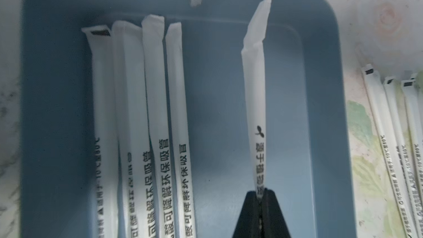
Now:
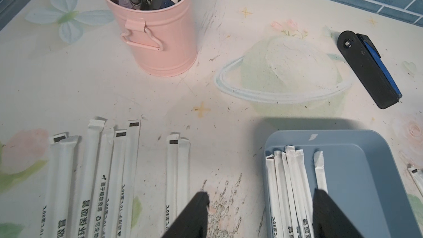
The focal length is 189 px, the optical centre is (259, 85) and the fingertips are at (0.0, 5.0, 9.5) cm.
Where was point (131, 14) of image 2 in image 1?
out of view
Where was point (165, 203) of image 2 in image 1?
out of view
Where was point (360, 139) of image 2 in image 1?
[297, 16]
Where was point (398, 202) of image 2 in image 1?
[331, 110]
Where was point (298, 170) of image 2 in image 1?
[164, 60]
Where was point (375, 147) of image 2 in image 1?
[317, 30]
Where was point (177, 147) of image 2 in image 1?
out of view
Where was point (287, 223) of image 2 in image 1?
[125, 146]
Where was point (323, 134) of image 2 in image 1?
out of view
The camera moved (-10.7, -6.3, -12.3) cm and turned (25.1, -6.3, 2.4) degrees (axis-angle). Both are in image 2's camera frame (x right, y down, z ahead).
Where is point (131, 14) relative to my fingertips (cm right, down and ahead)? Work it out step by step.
Match in image 1: out of view, so can't triangulate
Estimated depth ≈ 19.0 cm
Right of the camera ≈ -12.8 cm
Down from the camera ≈ -6.8 cm
From the fingertips = (right, down, depth) − fingertips = (-12.8, -6.8, 19.0) − (0.0, 5.0, 9.5) = (-12.8, -11.8, 9.5) cm
Is that point where the fingertips would close? no
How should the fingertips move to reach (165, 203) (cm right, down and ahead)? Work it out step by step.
Match in image 1: out of view, so can't triangulate
Estimated depth ≈ 21.6 cm
Right of the camera ≈ -10.8 cm
Down from the camera ≈ 12.6 cm
From the fingertips = (right, down, depth) − fingertips = (-10.8, 12.6, 21.6) − (0.0, 5.0, 9.5) = (-10.8, 7.6, 12.1) cm
Is that point where the fingertips would close? no
